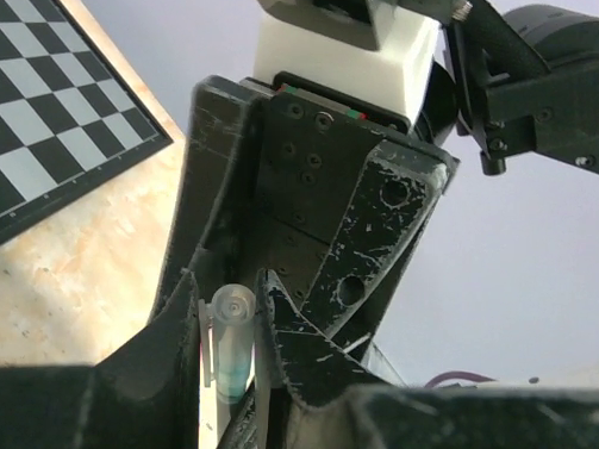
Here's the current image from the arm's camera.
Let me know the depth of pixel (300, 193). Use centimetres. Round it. 18cm.
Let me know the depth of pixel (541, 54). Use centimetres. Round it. 22cm.
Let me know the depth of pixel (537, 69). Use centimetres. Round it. 22cm.
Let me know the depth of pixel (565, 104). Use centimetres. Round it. 22cm.
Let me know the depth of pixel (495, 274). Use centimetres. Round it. 67cm.
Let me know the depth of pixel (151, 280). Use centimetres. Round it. 41cm.
